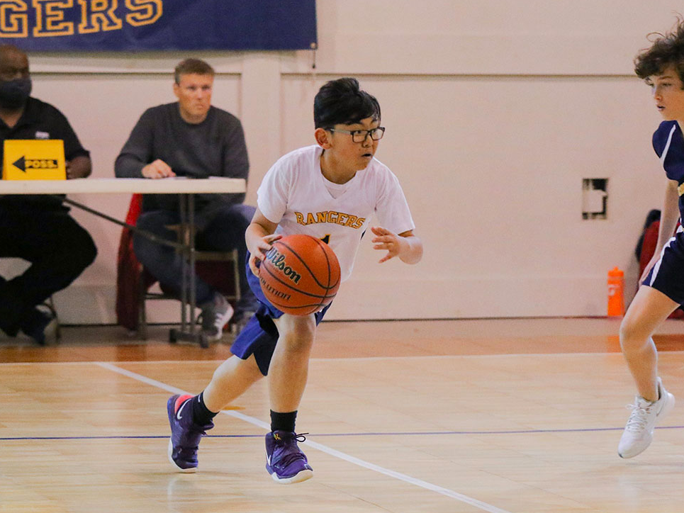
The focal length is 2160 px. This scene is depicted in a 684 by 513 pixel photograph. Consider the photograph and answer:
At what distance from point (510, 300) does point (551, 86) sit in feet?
5.19

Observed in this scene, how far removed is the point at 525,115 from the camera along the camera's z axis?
1562 centimetres

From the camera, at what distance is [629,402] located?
31.0ft

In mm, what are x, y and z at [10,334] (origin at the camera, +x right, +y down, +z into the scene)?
(-1970, 466, 12842)

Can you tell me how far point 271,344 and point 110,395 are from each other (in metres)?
3.09

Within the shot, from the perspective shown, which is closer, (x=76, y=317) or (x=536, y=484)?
(x=536, y=484)

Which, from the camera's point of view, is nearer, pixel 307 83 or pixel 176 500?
pixel 176 500

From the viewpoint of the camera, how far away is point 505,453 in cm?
751

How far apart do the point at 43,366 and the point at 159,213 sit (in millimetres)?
2132

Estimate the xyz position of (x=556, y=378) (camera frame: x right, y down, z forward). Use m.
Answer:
(1.06, 0.60, 10.62)

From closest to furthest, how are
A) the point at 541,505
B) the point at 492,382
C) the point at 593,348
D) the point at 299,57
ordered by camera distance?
the point at 541,505 < the point at 492,382 < the point at 593,348 < the point at 299,57

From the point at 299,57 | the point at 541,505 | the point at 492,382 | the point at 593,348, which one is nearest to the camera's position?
the point at 541,505

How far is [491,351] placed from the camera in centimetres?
1246

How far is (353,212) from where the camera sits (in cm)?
662

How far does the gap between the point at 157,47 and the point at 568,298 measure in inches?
141

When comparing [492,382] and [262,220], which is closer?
[262,220]

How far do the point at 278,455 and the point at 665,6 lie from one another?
10.0 m

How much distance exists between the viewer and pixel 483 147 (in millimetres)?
15566

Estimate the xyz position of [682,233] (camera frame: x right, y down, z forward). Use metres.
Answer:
(1.17, -0.08, 7.44)

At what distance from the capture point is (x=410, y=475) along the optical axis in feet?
22.5

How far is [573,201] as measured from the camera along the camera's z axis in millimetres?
15837

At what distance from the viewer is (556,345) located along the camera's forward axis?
1292 cm

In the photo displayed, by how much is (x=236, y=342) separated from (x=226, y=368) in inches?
3.9
